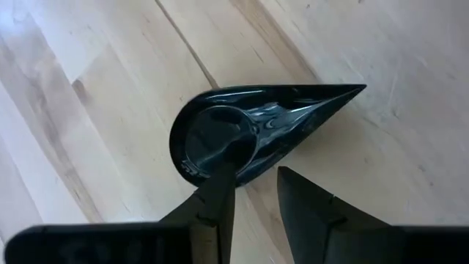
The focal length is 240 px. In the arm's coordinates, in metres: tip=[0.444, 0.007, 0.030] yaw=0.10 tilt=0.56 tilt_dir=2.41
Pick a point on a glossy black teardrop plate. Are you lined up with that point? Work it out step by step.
Glossy black teardrop plate: at (249, 125)
Spot straight below the gripper: (258, 175)
Gap right in the picture ~ -0.002 m
Gap up in the picture ~ 0.023 m
Picture right, in the arm's axes = (cos(yaw), sin(yaw)) = (cos(0.10), sin(0.10)) = (0.995, 0.100)
Picture up, in the arm's axes = (-sin(yaw), cos(yaw)) = (-0.100, 0.995)
Move = gap right * picture right + gap up * picture up = -0.002 * (0.995, 0.100) + 0.023 * (-0.100, 0.995) = (-0.004, 0.023) m
New position = tip + move = (0.444, 0.007) + (-0.004, 0.023) = (0.440, 0.030) m
Length of the move = sqrt((-0.004)**2 + 0.023**2) = 0.023 m
Lined up (within 0.02 m)? 0.023 >= 0.02, so no
